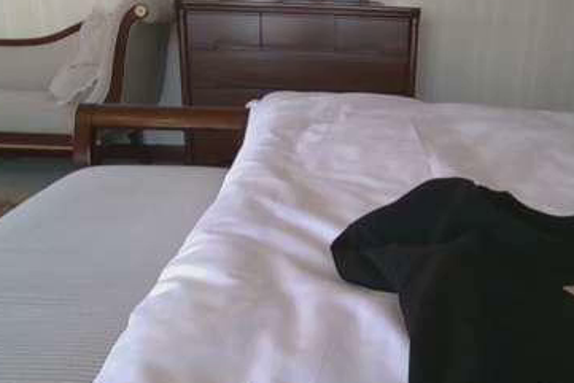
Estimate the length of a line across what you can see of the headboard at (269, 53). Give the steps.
Real size: about 113.2 cm
Endpoints: (180, 53), (415, 53)
Size in the image = 415 - 180 = 235 px
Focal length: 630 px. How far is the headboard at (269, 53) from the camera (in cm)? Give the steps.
Depth = focal length * real size / size in the image = 630 * 113.2 / 235 = 303.5 cm
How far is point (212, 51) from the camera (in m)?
2.994
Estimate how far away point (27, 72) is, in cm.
325.3
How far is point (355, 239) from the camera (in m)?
0.590
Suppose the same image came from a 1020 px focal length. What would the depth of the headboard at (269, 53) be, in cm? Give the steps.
Depth = focal length * real size / size in the image = 1020 * 113.2 / 235 = 491.3 cm
